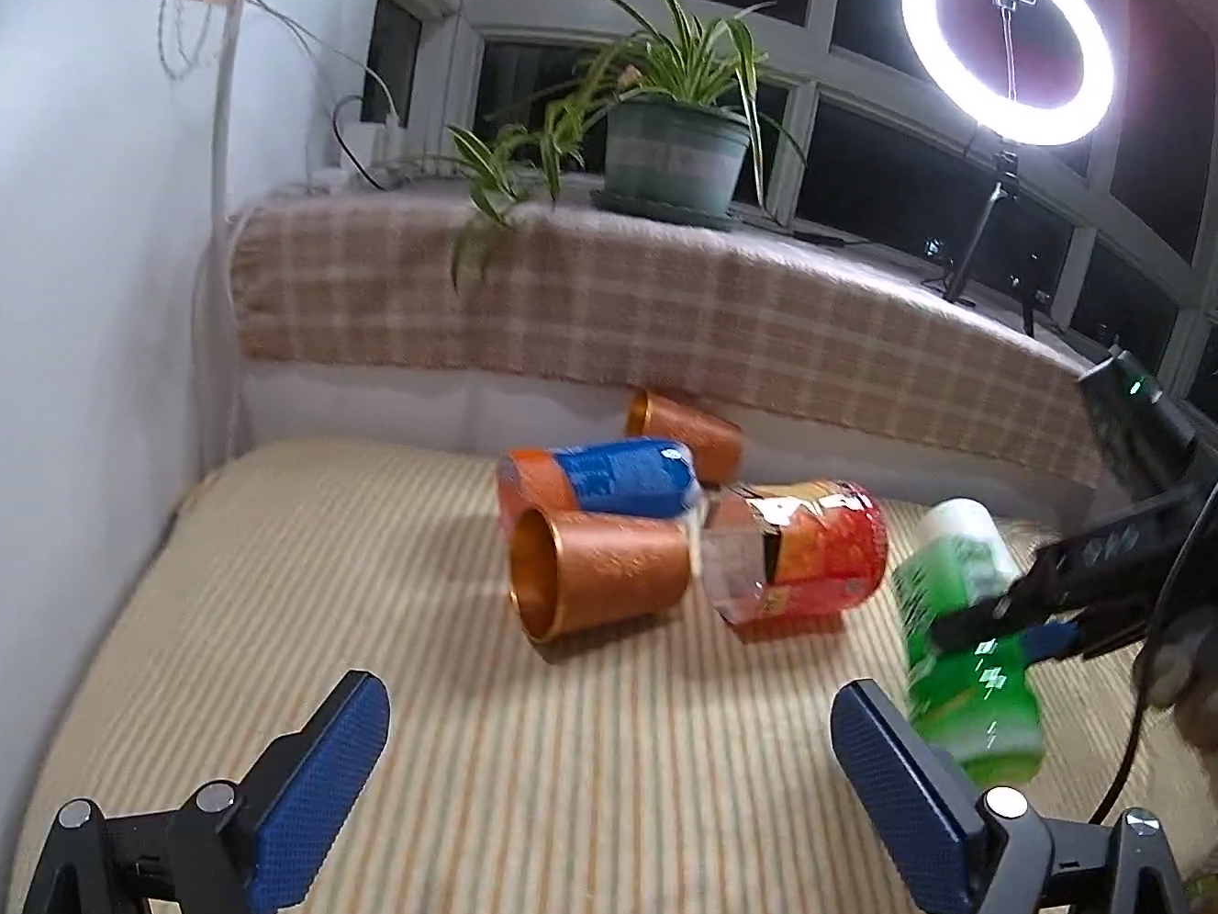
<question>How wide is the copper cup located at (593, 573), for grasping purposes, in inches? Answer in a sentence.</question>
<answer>The copper cup located at (593, 573) measures 2.3 inches across.</answer>
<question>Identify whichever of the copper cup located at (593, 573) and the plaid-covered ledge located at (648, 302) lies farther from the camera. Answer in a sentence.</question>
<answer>Of the copper cup located at (593, 573) and the plaid-covered ledge located at (648, 302), the more remote from the camera is the plaid-covered ledge.</answer>
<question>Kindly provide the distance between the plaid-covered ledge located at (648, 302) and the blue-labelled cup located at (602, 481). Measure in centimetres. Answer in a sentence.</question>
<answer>Between the plaid-covered ledge located at (648, 302) and the blue-labelled cup located at (602, 481), the distance is 16.0 centimetres.</answer>
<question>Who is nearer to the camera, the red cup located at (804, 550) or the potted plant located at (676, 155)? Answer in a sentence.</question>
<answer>In this photo, of the red cup located at (804, 550) and the potted plant located at (676, 155), the one closer to the camera is the red cup.</answer>
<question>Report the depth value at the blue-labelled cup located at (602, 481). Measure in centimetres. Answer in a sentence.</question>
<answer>The estimated depth of the blue-labelled cup located at (602, 481) from the camera is 34.3 centimetres.</answer>
